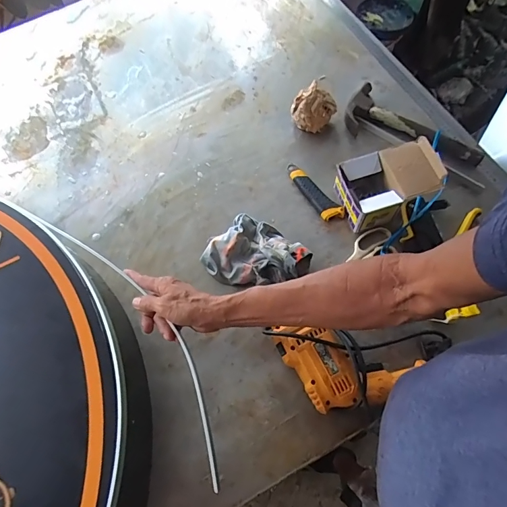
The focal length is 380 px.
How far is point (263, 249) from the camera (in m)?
0.660
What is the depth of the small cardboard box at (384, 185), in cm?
69.9
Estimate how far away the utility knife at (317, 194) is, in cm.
74.5
